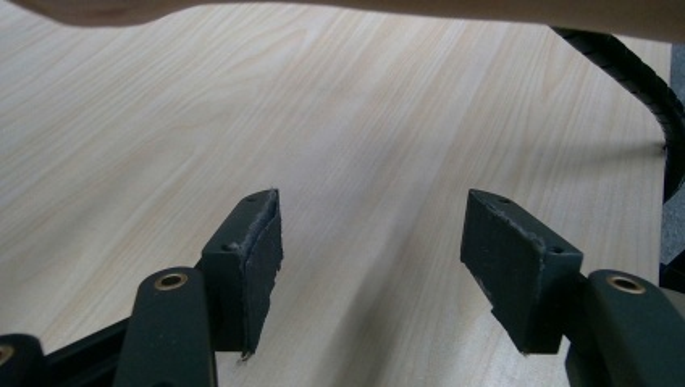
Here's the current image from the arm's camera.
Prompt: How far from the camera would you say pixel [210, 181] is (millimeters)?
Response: Approximately 182 millimeters

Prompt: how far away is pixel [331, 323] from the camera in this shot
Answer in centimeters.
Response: Approximately 14.3 centimeters

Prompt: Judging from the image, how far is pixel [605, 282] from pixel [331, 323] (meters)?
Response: Approximately 0.100 meters

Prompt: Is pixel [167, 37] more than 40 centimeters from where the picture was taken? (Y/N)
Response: N

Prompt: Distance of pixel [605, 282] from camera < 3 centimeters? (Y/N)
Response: N

